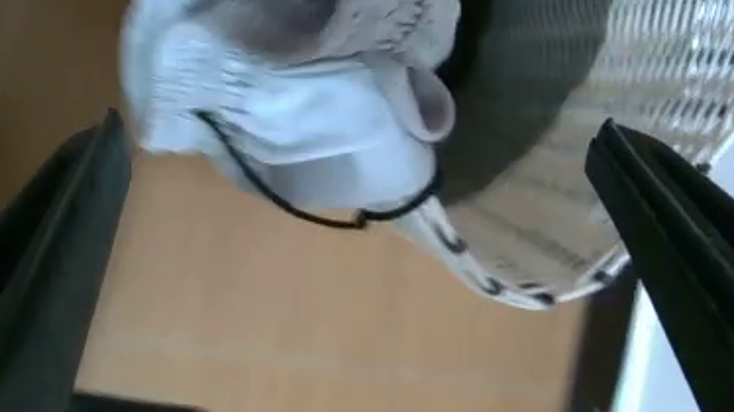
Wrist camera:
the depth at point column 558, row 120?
approx. 52.7 cm
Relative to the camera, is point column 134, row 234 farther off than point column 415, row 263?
nope
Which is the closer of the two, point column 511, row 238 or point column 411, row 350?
point column 511, row 238
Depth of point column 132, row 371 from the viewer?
approx. 67.1 cm
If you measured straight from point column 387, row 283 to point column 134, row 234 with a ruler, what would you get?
approx. 29.3 cm
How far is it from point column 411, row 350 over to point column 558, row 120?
approx. 36.7 cm
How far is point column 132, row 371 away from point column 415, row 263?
approx. 34.0 cm
